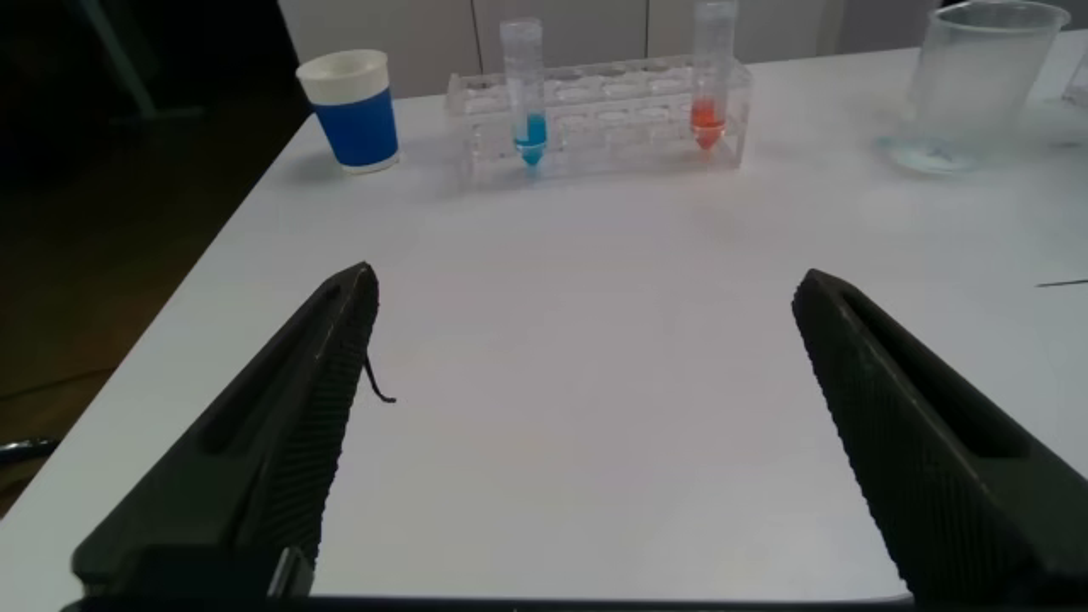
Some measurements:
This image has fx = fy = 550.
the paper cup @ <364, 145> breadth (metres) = 0.062
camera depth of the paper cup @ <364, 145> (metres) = 0.488
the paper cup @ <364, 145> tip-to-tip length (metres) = 0.105
